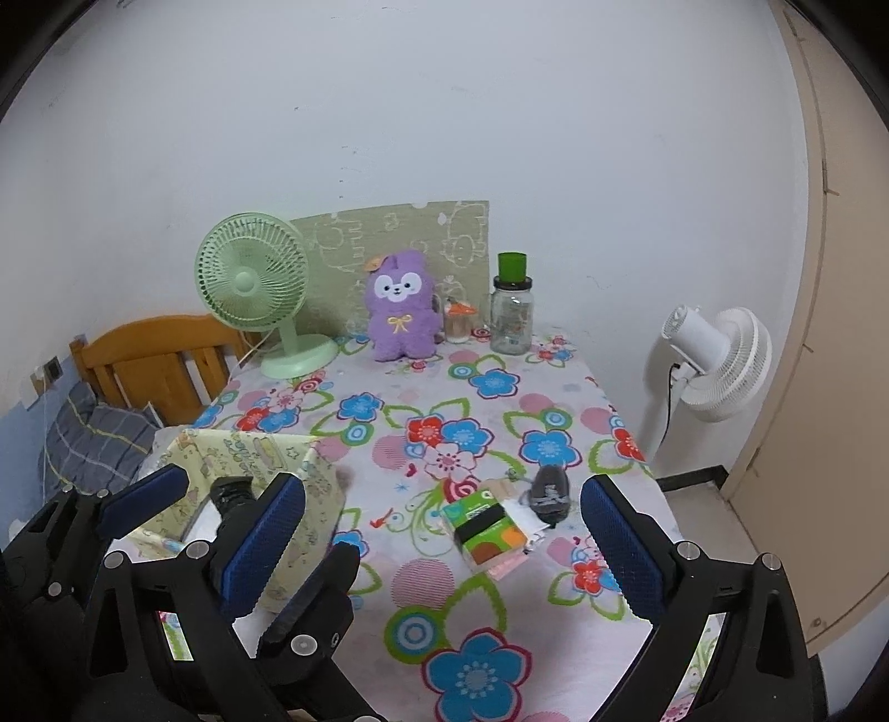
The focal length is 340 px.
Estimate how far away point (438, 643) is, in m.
0.223
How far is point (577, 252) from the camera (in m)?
0.677
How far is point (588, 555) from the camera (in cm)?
28.3
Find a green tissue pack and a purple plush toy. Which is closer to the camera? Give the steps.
Green tissue pack: pixel (484, 522), depth ≈ 29.4 cm
Purple plush toy: pixel (398, 309), depth ≈ 62.5 cm
Compare the depths: 29.4 < 62.5
Closer: green tissue pack
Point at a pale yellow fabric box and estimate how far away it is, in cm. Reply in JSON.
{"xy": [250, 445], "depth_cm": 32.4}
